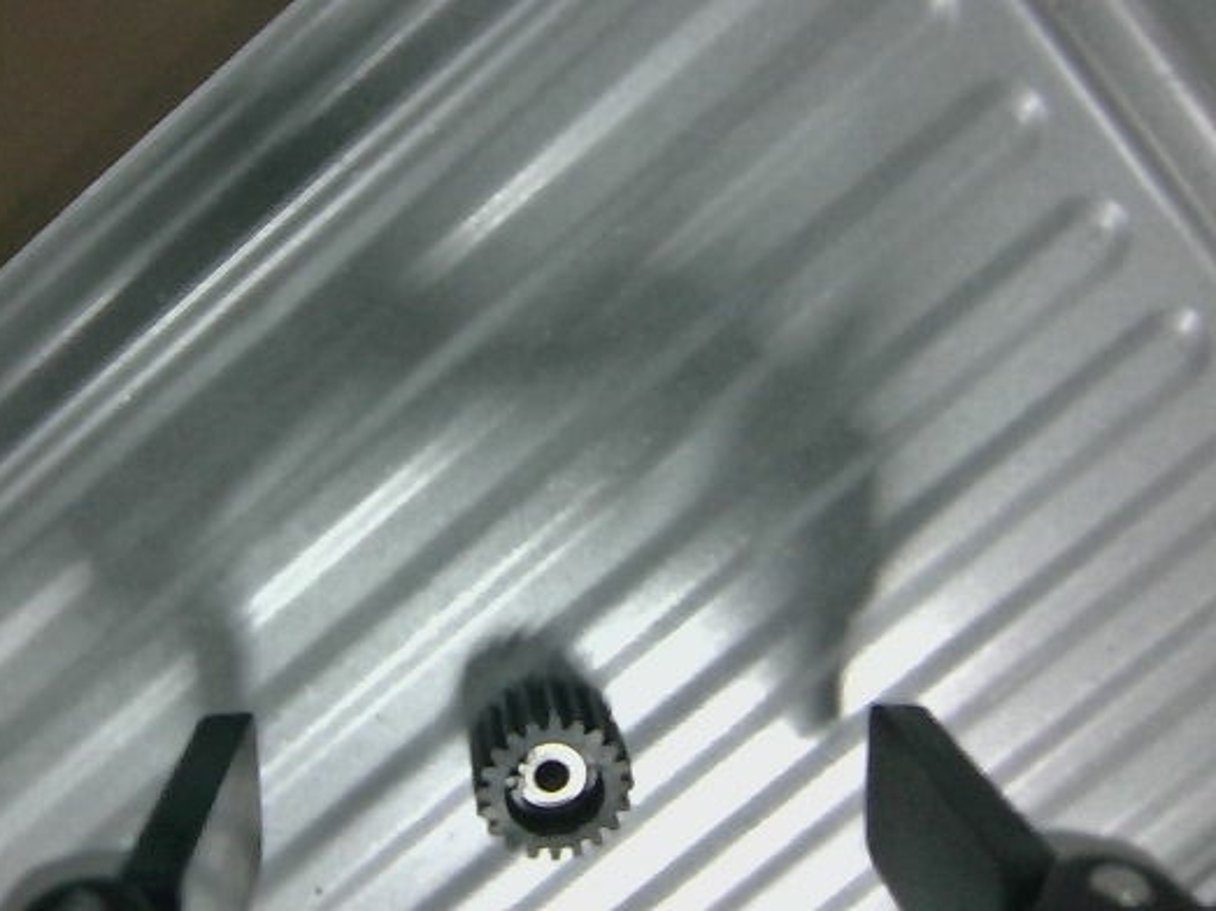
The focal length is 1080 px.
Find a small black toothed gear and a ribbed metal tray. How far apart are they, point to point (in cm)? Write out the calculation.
Small black toothed gear: at (552, 770), depth ≈ 14.5 cm
Ribbed metal tray: at (675, 277), depth ≈ 14.3 cm
Offset in the image plane ≈ 6.8 cm
Depth offset = 14.5 − 14.3 = 0.2 cm
Total distance = √(offset in the image plane² + depth offset²) = √(6.8² + 0.2²) = 6.8 cm
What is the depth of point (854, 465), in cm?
14.7
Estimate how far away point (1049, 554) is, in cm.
15.0
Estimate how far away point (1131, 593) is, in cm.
15.1
